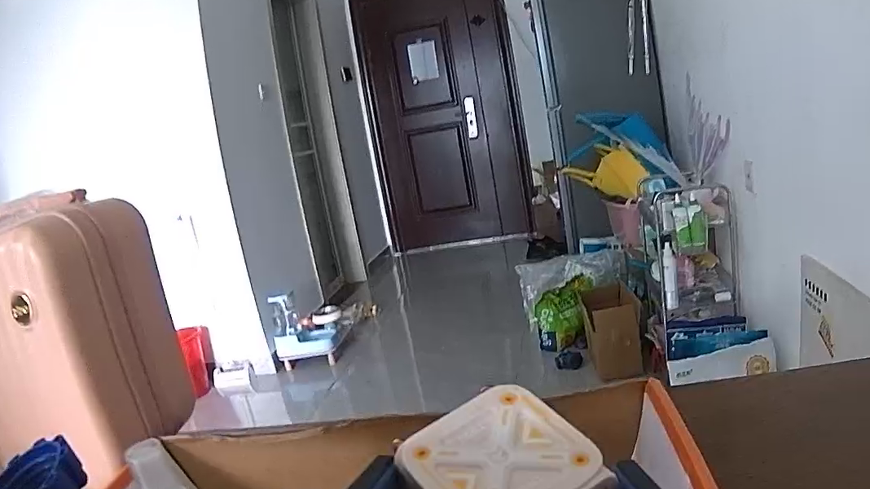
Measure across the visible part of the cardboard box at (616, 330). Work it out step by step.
Actual size ≈ 19.2 cm
Edges: (586, 335), (639, 328)
Size in pixels = √((639 − 586)² + (335 − 328)²) = 53 px
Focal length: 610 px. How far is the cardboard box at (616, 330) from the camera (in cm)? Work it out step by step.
Depth = focal length × actual size / size in pixels = 610 × 19.2 / 53 = 221.0 cm
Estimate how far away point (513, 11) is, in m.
4.068
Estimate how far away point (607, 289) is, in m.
2.333
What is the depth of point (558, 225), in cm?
382.2
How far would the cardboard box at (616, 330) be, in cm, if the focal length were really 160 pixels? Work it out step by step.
Depth = focal length × actual size / size in pixels = 160 × 19.2 / 53 = 58.0 cm
